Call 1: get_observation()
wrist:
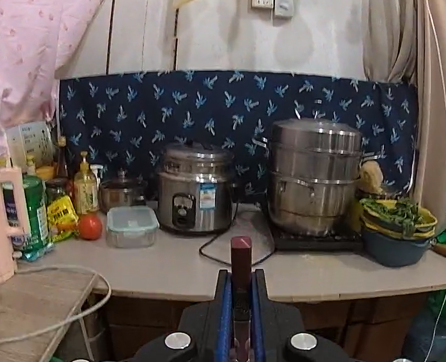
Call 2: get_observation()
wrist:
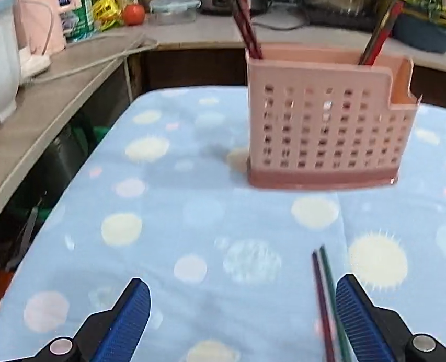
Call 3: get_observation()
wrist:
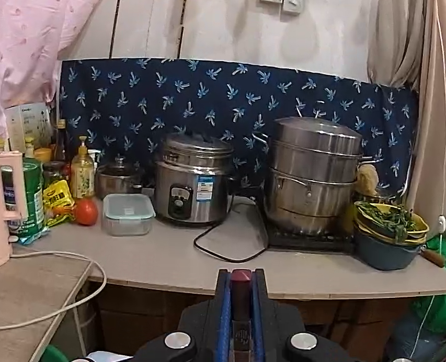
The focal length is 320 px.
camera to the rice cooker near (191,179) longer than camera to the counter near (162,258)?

yes

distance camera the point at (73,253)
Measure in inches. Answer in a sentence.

Seen from the camera, the point at (73,253) lies at a depth of 27.8 inches.

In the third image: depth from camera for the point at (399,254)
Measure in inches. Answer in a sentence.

The distance between the lens and the point at (399,254) is 31.5 inches.

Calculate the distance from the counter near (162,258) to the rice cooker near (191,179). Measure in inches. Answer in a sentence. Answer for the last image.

The straight-line distance between the counter near (162,258) and the rice cooker near (191,179) is 10.0 inches.

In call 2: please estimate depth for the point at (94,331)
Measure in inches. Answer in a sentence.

The point at (94,331) has a depth from the camera of 3.2 inches.

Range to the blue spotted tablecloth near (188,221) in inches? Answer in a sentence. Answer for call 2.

The scene depth at the blue spotted tablecloth near (188,221) is 12.9 inches.

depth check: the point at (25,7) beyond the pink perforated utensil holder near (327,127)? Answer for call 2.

yes

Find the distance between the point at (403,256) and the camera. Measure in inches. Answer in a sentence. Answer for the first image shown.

Measured from the camera, the point at (403,256) is 30.9 inches away.

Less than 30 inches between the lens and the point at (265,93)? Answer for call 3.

no

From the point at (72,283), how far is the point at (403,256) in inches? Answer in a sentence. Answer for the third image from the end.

The point at (72,283) and the point at (403,256) are 33.6 inches apart.

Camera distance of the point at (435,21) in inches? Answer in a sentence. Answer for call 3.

From the lens, the point at (435,21) is about 37.3 inches away.

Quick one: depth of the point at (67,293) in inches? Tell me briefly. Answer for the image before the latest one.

The depth of the point at (67,293) is 10.3 inches.

